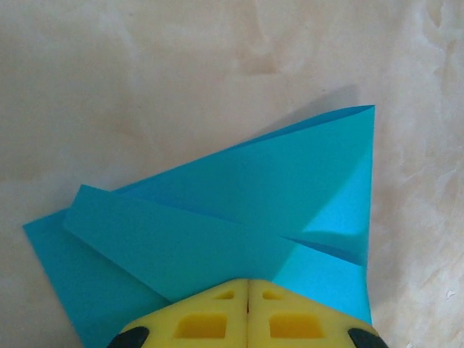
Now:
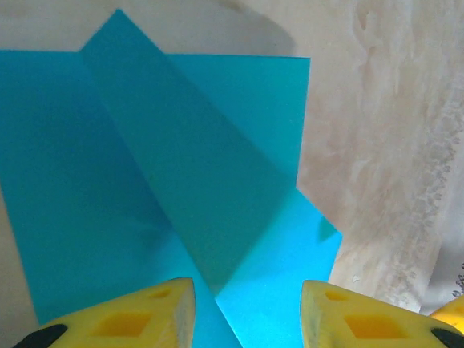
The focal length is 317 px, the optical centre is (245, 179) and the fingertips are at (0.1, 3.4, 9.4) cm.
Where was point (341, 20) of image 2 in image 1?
[407, 28]
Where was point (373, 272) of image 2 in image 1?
out of view
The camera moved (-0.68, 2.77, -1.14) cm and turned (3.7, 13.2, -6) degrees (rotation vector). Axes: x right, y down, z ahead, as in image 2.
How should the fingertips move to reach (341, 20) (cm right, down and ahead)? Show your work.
In image 1: (407, 28)
Lens distortion: small
Without the rotation = (407, 28) rotated by (-3.7, -13.2, 6) degrees = (332, 76)
Parallax in y = 76 - 20 = 56 px
Pixels from centre = 76 - 179 = -103 px
Depth = (focal length × move down - pixels from centre × move ahead) / parallax = (317 × 2.77 - (-103) × (-1.14)) / 56 = (878.09 - 117.42) / 56 = 760.67 / 56 = 13.6 cm
Right of the camera = (x - centre x) × depth / focal length = (341 - 245) × 13.6 / 317 = 4.1 cm
Down from the camera = (y - centre y) × depth / focal length = (20 - 179) × 13.6 / 317 = -6.8 cm
From the fingertips = (right, down, depth) - fingertips = (4.1, -6.8, 13.6) - (0.1, 3.4, 9.4) = (4.0, -10.2, 4.2) cm
Between the fingers? no
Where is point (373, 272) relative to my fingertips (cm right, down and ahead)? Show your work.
In image 1: out of view, so can't triangulate
Depth by eye ≈ 28.1 cm
Right of the camera = (x - centre x) × depth / focal length = (373 - 245) × 28.1 / 317 = 11.3 cm
Down from the camera = (y - centre y) × depth / focal length = (272 - 179) × 28.1 / 317 = 8.2 cm
From the fingertips = (right, down, depth) - fingertips = (11.3, 8.2, 28.1) - (0.1, 3.4, 9.4) = (11.2, 4.8, 18.7) cm
Between the fingers? no
